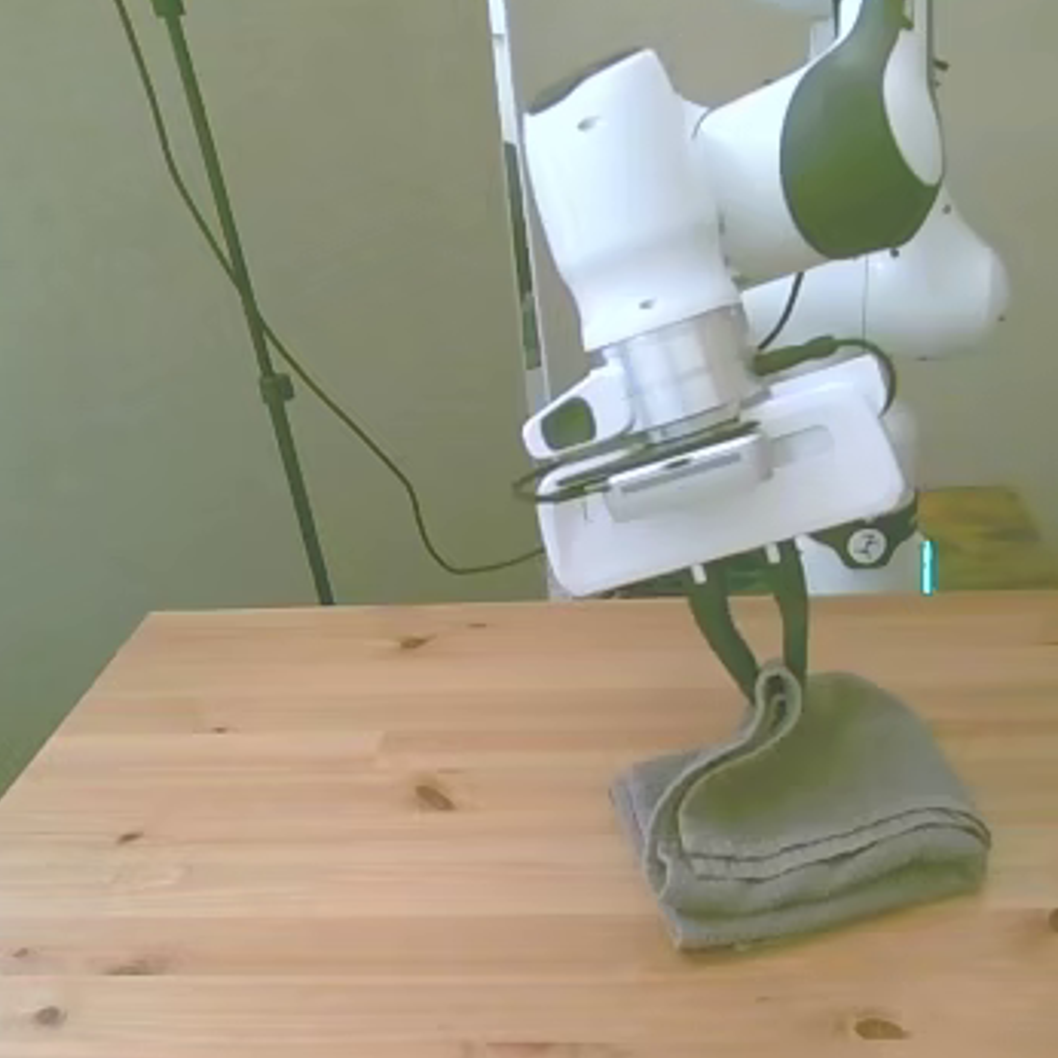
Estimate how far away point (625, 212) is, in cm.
58.0
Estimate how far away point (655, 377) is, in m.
0.605
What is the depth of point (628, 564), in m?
0.670
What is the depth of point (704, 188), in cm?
60.2
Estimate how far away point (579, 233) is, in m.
0.590
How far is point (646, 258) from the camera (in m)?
0.588
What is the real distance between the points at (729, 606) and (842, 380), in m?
0.138
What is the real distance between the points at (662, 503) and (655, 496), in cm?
0.5
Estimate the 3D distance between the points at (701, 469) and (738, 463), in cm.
2.0
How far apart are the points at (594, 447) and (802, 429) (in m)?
0.109
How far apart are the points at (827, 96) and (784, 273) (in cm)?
10.1
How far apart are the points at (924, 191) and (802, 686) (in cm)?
26.5
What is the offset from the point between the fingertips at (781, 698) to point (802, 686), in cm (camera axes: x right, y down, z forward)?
1.1, -0.7, -1.6
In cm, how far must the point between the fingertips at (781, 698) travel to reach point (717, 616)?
6.4
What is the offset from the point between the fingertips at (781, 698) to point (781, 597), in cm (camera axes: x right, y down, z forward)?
-0.3, -5.6, -3.3
